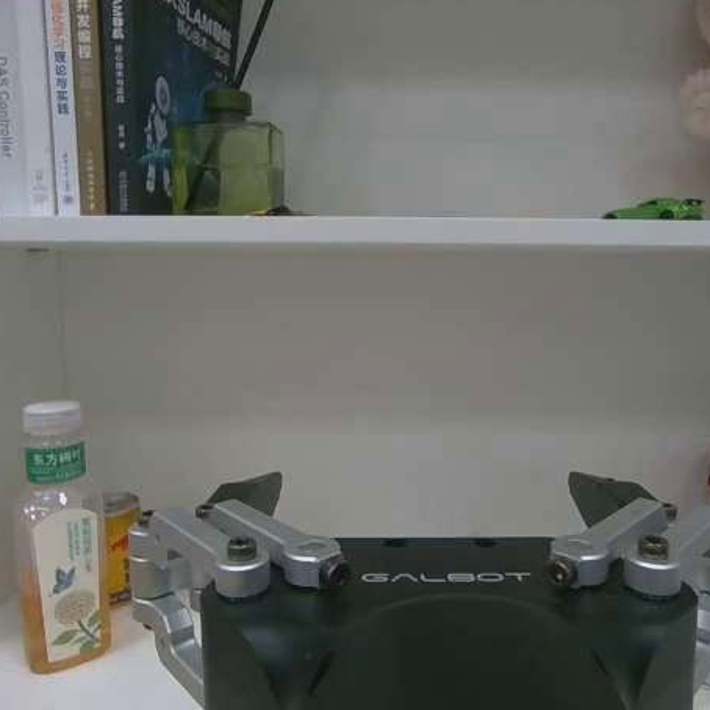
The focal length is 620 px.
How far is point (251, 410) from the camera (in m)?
0.688
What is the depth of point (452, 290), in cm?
67.6
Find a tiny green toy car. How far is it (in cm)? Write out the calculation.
Position in the image: (652, 208)
Opposite edges: (620, 208), (704, 208)
Apparent size = 704 − 620 = 84 px
Real size ≈ 6.6 cm
Depth = focal length × real size / apparent size = 620 × 6.6 / 84 = 48.7 cm
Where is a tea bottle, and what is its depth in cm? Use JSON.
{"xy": [63, 538], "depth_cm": 46.5}
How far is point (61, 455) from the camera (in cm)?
47.2
